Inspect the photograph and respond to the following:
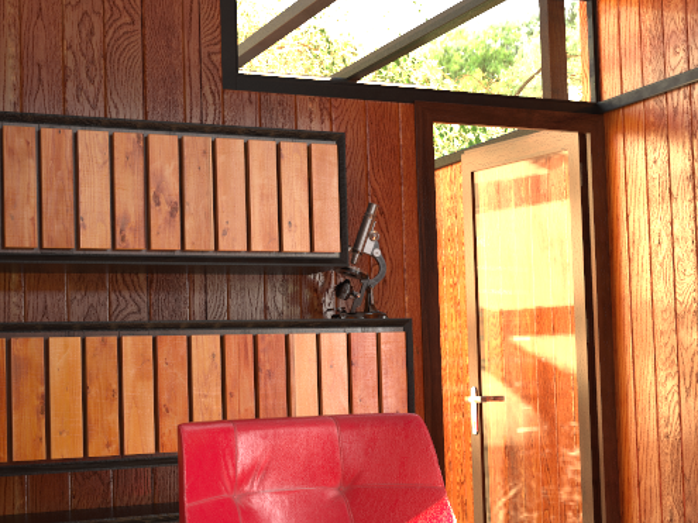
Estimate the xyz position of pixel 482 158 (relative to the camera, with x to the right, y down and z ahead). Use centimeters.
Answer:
(52, -40, 485)

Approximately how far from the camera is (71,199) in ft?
10.8

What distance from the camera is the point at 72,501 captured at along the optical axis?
3.52 metres

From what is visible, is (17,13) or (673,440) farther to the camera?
(673,440)

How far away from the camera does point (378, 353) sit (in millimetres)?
3618

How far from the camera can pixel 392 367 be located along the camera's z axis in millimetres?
3614

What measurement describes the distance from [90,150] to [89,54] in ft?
1.54

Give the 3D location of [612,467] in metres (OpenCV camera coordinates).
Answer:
(0.91, 0.71, 4.27)

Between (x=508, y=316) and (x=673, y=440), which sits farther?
(x=508, y=316)

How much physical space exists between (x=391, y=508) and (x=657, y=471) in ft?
5.66

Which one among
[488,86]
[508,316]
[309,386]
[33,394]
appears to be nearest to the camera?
[33,394]

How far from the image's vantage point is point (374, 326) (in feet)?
11.9

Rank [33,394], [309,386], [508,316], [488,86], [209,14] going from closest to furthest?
[33,394]
[309,386]
[209,14]
[488,86]
[508,316]

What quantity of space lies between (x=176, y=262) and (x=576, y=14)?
6.05 feet

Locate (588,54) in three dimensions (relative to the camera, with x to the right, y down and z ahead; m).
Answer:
(0.85, -0.73, 4.43)

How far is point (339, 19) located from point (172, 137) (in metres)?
0.88

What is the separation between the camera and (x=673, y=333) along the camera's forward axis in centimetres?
402

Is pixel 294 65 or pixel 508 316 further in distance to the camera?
pixel 508 316

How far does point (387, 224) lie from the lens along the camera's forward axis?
4008 millimetres

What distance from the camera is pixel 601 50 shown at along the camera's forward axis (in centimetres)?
441

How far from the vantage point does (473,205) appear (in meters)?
4.90

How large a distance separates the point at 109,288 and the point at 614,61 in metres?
1.92

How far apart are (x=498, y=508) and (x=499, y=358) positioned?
57 centimetres
